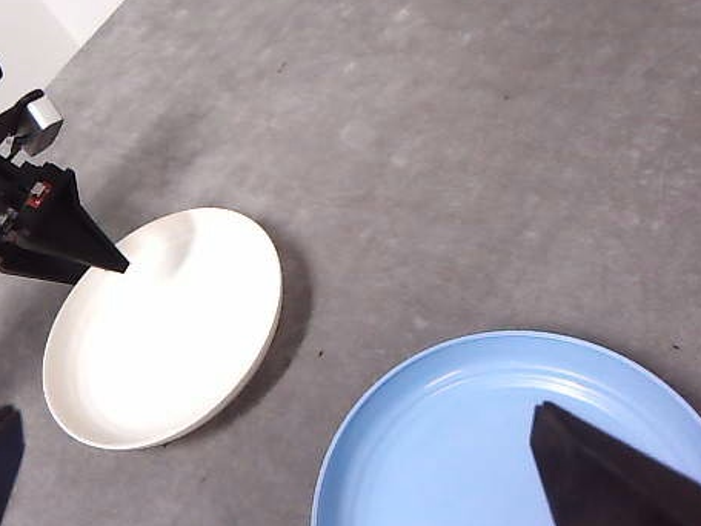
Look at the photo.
To face the blue plate at (526, 483) head-on, the hand should translate 13 cm right and 16 cm down.
The approach depth from the fingertips to the blue plate at (526, 483) is about 18 cm.
The TCP must translate sideways to align with the white plate at (165, 331), by 8 cm left.
Depth-wise, along the approach, the white plate at (165, 331) lies in front of the fingers by 36 cm.
